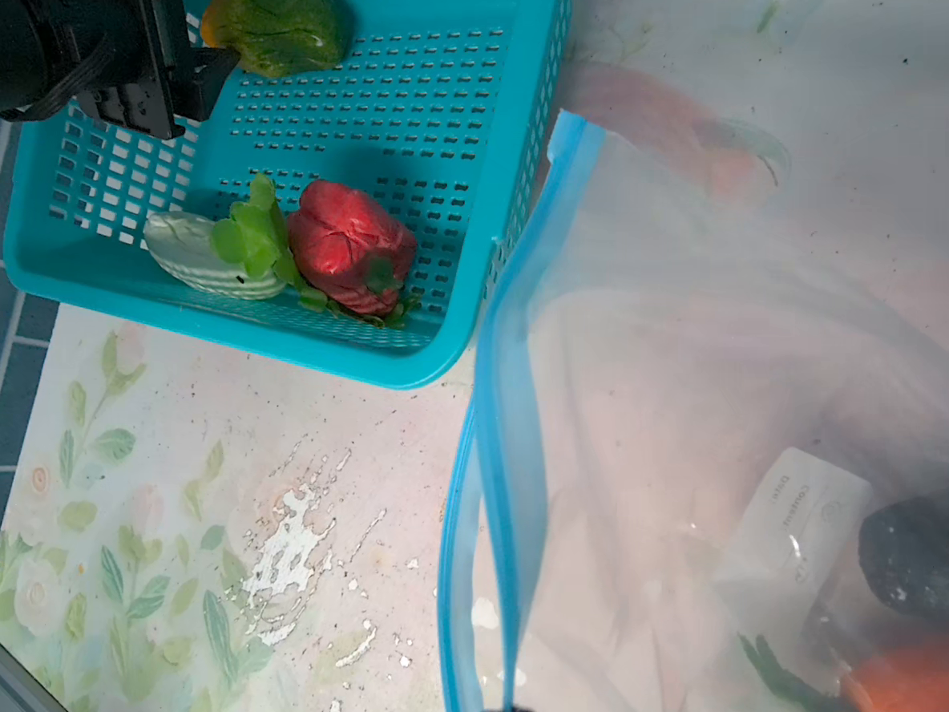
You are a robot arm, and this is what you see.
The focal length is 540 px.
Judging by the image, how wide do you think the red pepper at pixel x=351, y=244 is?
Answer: 7.1 centimetres
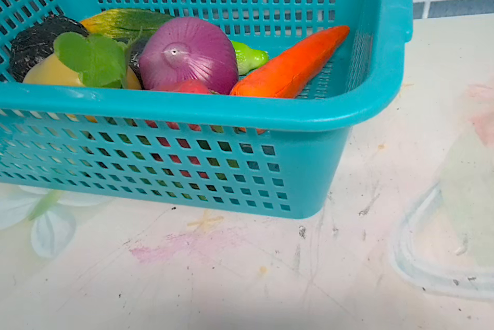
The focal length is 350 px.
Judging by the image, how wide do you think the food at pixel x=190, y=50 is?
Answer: 4.9 centimetres
